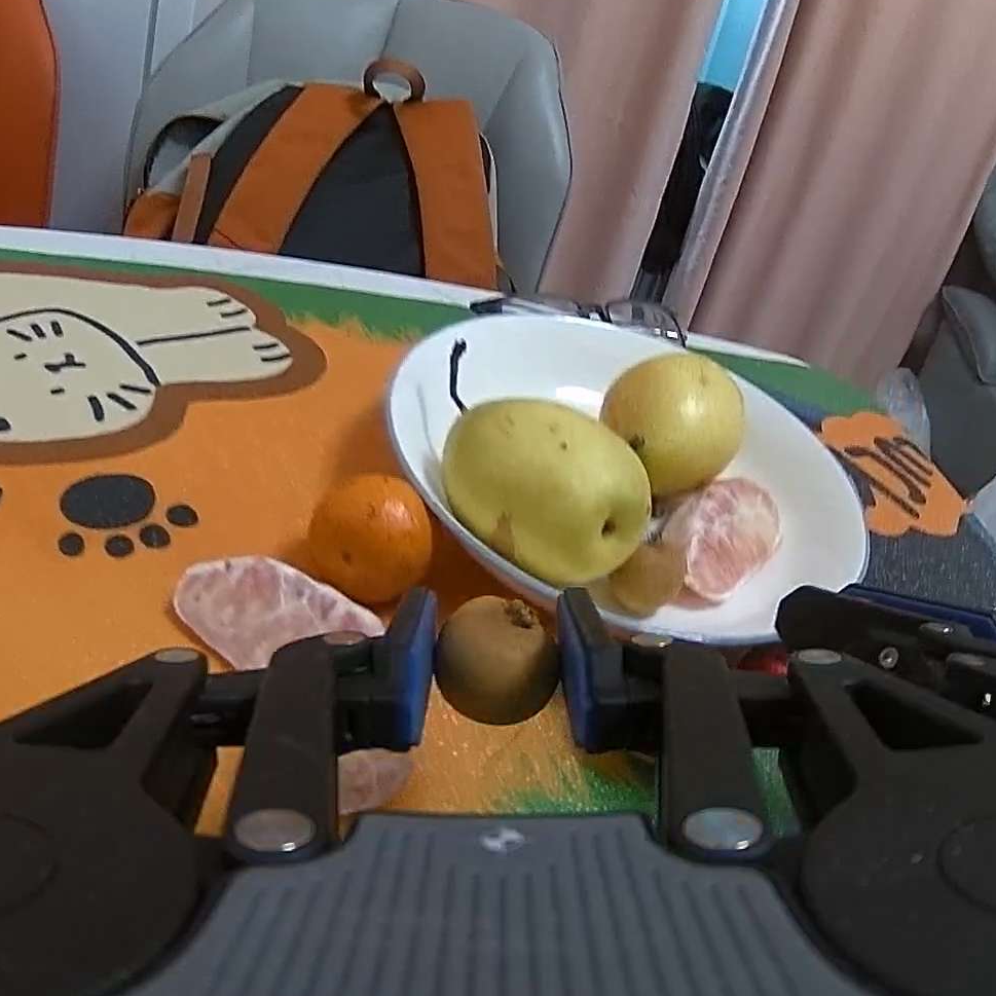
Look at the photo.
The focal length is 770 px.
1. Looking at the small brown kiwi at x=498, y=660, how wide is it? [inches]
The physical width of the small brown kiwi at x=498, y=660 comes out to 0.8in.
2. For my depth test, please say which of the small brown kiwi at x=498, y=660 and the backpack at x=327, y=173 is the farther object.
For the small brown kiwi at x=498, y=660 versus the backpack at x=327, y=173, the deeper object is the backpack.
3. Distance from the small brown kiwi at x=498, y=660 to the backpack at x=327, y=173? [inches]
Measured in 3D, the distance from the backpack at x=327, y=173 to the small brown kiwi at x=498, y=660 is 24.5in.
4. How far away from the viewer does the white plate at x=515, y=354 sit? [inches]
The white plate at x=515, y=354 is at a depth of 14.1in.
